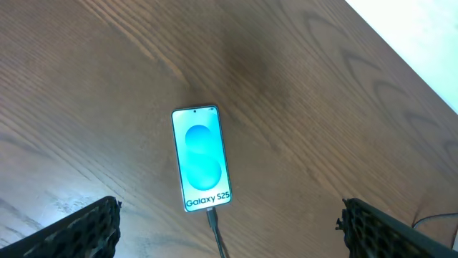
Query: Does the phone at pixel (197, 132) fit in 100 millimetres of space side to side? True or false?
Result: True.
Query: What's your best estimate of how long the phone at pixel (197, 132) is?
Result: It's about 144 millimetres long.
